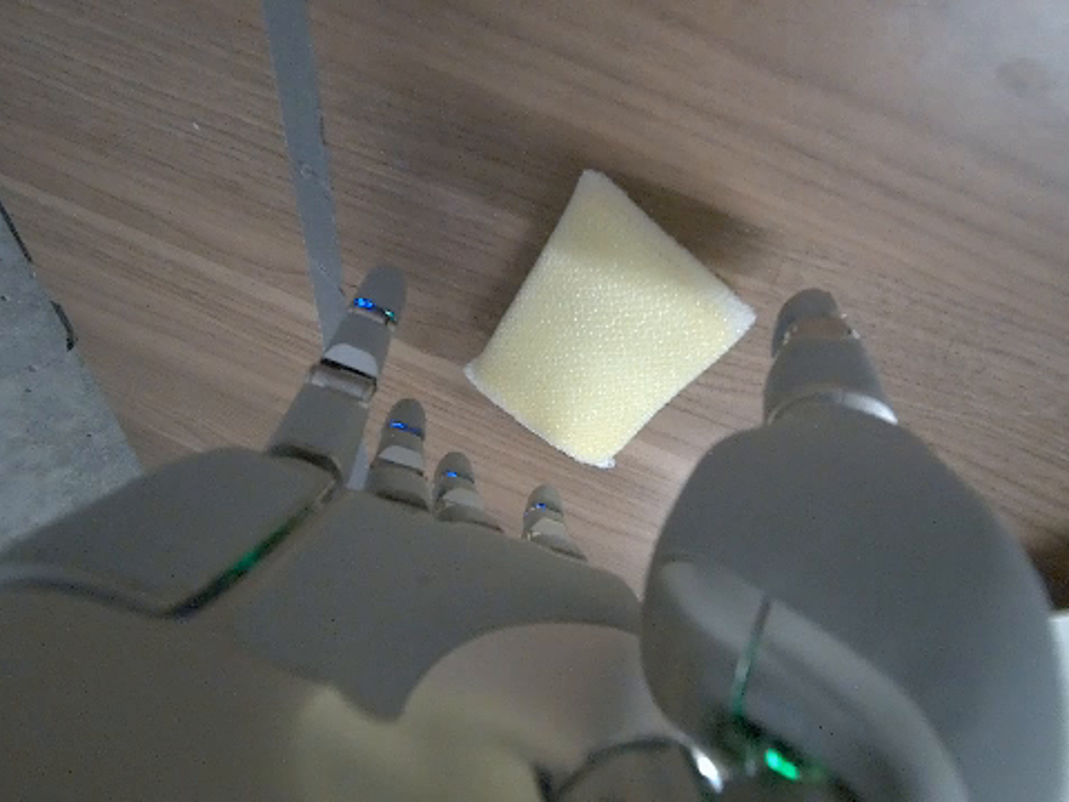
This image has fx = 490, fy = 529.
1. How far should the jaws open to grab the pale yellow sponge?
6.9 cm
2. Looking at this picture, how long is the pale yellow sponge?
9.7 cm
